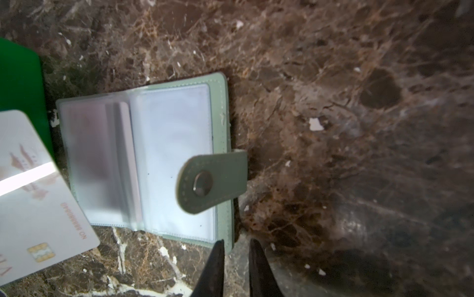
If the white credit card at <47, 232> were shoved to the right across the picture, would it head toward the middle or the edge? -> The middle.
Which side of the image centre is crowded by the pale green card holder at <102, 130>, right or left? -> Left.
